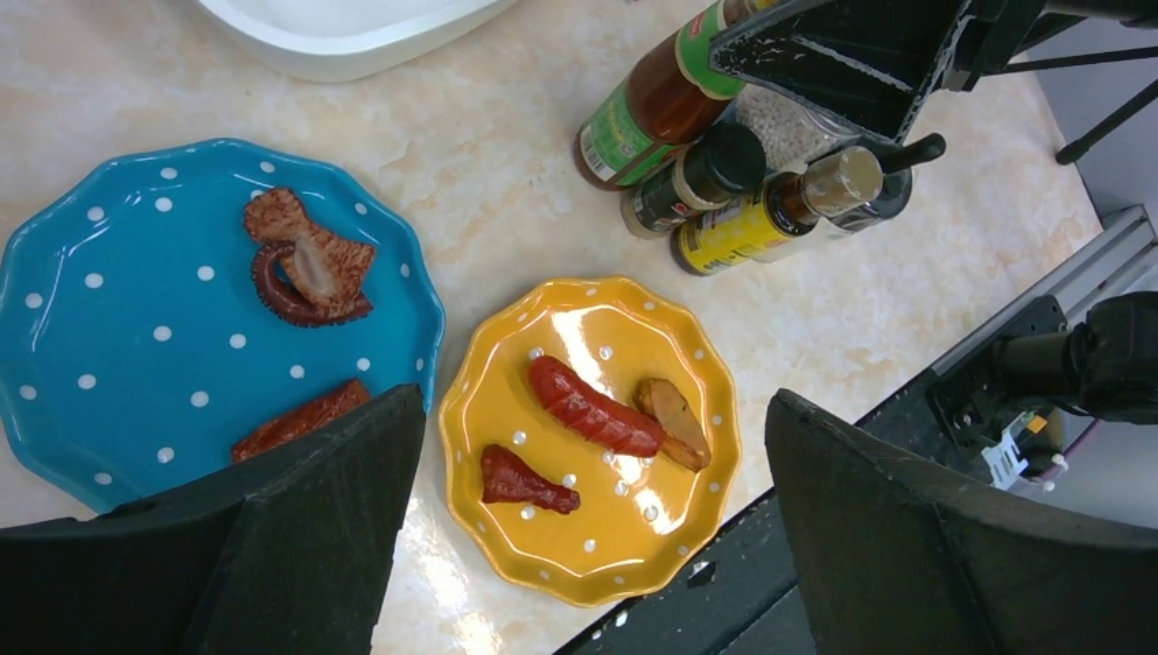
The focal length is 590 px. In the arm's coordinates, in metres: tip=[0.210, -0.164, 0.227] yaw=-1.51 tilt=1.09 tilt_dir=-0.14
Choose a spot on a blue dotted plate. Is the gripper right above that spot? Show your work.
Blue dotted plate: at (154, 365)
Spot straight below the gripper: (460, 420)
Offset right in the image ≈ -0.150 m
Offset up in the image ≈ 0.025 m
Image right, in the arm's axes = (cos(yaw), sin(yaw)) = (cos(-1.51), sin(-1.51)) = (0.061, -0.998)
Image up, in the arm's axes = (-sin(yaw), cos(yaw)) = (0.998, 0.061)
Move = offset right × image right + offset up × image up = -0.150 × (0.061, -0.998) + 0.025 × (0.998, 0.061) = (0.016, 0.151) m
Target = tip + move = (0.210, -0.164) + (0.016, 0.151) = (0.226, -0.013) m
Distance to move = √(0.016² + 0.151²) = 0.152 m
Lined up (within 0.02 m)? 0.152 ≥ 0.02, so no
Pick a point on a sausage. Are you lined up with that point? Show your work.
Sausage: at (605, 422)
Spot straight below the gripper: (460, 420)
Offset right in the image ≈ 0.080 m
Offset up in the image ≈ 0.000 m
Image right, in the arm's axes = (cos(yaw), sin(yaw)) = (cos(-1.51), sin(-1.51)) = (0.061, -0.998)
Image up, in the arm's axes = (-sin(yaw), cos(yaw)) = (0.998, 0.061)
Move = offset right × image right + offset up × image up = 0.080 × (0.061, -0.998) + 0.000 × (0.998, 0.061) = (0.005, -0.080) m
Target = tip + move = (0.210, -0.164) + (0.005, -0.080) = (0.215, -0.244) m
Distance to move = √(0.005² + (-0.080)²) = 0.080 m
Lined up (within 0.02 m)? 0.080 ≥ 0.02, so no
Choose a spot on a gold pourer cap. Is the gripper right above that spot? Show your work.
Gold pourer cap: at (841, 178)
Spot straight below the gripper: (460, 420)
Offset right in the image ≈ 0.153 m
Offset up in the image ≈ 0.114 m
Image right, in the arm's axes = (cos(yaw), sin(yaw)) = (cos(-1.51), sin(-1.51)) = (0.061, -0.998)
Image up, in the arm's axes = (-sin(yaw), cos(yaw)) = (0.998, 0.061)
Move = offset right × image right + offset up × image up = 0.153 × (0.061, -0.998) + 0.114 × (0.998, 0.061) = (0.123, -0.146) m
Target = tip + move = (0.210, -0.164) + (0.123, -0.146) = (0.333, -0.310) m
Distance to move = √(0.123² + (-0.146)²) = 0.191 m
Lined up (within 0.02 m)? 0.191 ≥ 0.02, so no
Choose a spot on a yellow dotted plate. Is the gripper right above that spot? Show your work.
Yellow dotted plate: at (605, 553)
Spot straight below the gripper: (460, 420)
Offset right in the image ≈ 0.093 m
Offset up in the image ≈ -0.079 m
Image right, in the arm's axes = (cos(yaw), sin(yaw)) = (cos(-1.51), sin(-1.51)) = (0.061, -0.998)
Image up, in the arm's axes = (-sin(yaw), cos(yaw)) = (0.998, 0.061)
Move = offset right × image right + offset up × image up = 0.093 × (0.061, -0.998) + (-0.079) × (0.998, 0.061) = (-0.073, -0.098) m
Target = tip + move = (0.210, -0.164) + (-0.073, -0.098) = (0.137, -0.262) m
Distance to move = √((-0.073)² + (-0.098)²) = 0.122 m
Lined up (within 0.02 m)? 0.122 ≥ 0.02, so no
